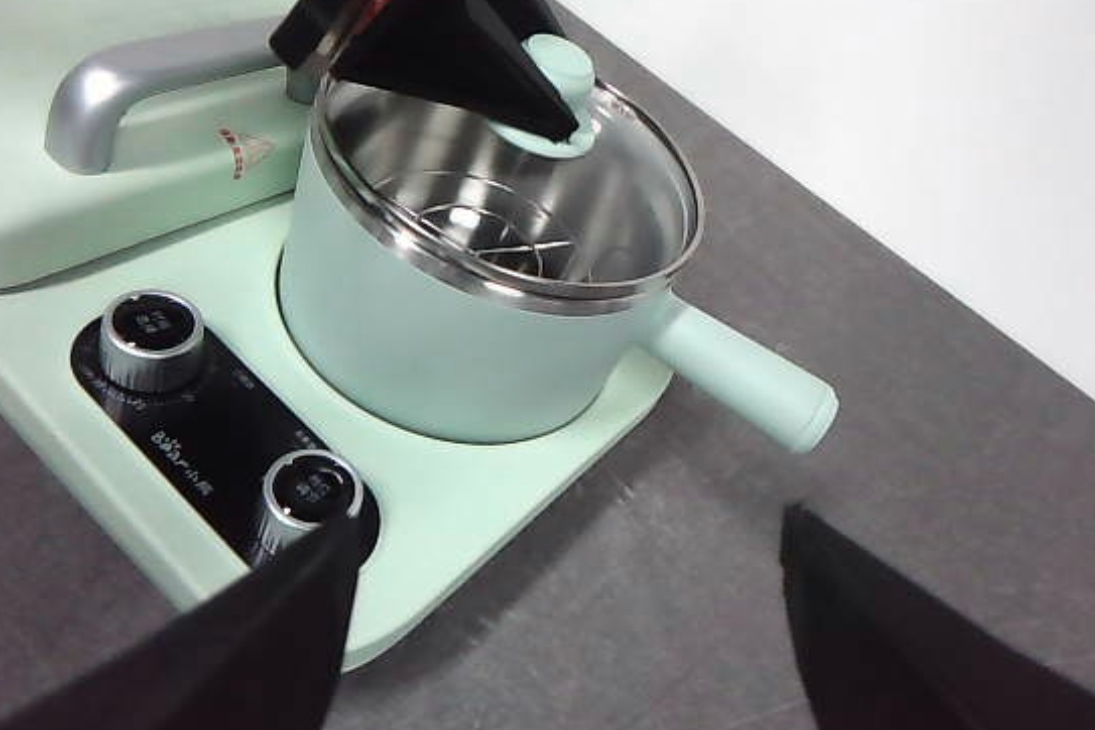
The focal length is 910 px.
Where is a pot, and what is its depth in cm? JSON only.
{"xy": [474, 275], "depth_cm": 30.1}
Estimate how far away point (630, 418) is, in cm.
41.0
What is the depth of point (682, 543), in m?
0.442
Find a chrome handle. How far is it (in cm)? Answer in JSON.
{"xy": [111, 81], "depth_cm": 32.4}
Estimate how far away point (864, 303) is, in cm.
65.2
